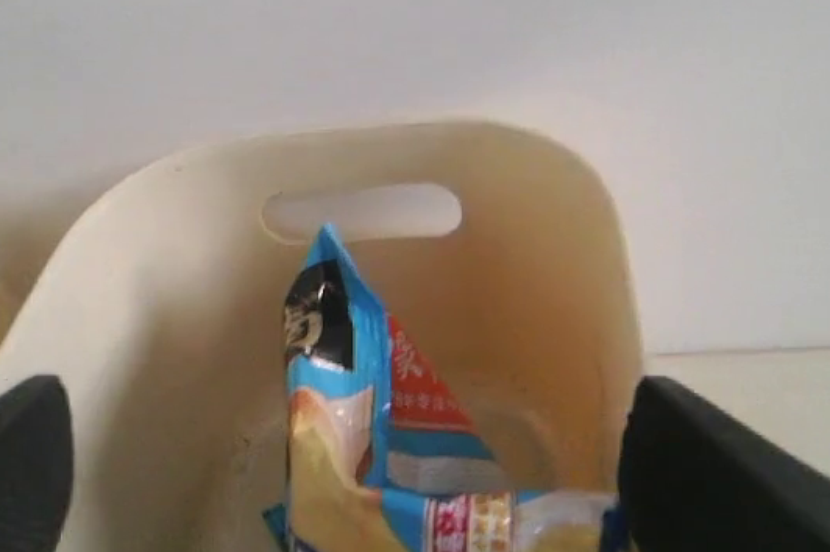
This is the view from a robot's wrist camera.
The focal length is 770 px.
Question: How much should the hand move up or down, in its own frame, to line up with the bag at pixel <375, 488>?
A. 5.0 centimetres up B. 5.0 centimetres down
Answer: B

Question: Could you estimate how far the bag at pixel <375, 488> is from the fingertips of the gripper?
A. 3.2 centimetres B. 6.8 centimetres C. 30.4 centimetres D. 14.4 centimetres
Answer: B

